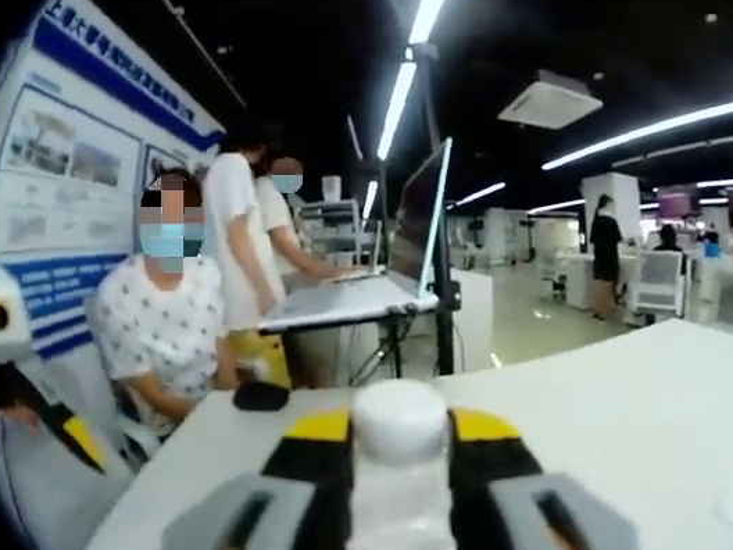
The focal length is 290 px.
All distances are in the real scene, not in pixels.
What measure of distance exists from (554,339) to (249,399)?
2.901 meters

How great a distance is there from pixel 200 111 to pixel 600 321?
4.931 metres

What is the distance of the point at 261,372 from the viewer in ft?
3.138

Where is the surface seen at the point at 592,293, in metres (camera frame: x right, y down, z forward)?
(2.764, 0.214, 2.790)

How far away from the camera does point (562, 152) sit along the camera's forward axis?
378.6cm

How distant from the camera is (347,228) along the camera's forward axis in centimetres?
516.1

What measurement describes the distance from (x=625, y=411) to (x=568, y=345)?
2.531 metres

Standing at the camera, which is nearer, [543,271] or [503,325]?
[503,325]

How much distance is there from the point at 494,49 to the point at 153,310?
2838mm

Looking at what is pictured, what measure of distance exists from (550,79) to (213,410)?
3.086 m

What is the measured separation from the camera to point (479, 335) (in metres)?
1.816

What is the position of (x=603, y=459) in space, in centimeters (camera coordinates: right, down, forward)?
(24.3, 19.6, 18.1)

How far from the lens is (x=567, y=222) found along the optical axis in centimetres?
451.9

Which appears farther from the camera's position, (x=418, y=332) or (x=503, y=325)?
(x=503, y=325)

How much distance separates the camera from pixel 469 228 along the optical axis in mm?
5235

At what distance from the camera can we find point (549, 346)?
7.453 ft

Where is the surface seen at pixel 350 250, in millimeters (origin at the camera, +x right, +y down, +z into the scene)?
(-280, -424, 5067)

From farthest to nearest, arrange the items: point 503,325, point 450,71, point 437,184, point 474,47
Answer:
point 503,325 → point 450,71 → point 474,47 → point 437,184

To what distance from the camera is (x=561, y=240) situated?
14.934ft

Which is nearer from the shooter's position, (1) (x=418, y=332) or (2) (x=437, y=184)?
(2) (x=437, y=184)

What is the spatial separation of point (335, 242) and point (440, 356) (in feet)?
14.589

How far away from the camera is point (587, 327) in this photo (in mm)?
2538

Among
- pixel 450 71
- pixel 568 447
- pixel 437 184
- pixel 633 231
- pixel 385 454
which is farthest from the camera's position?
pixel 633 231
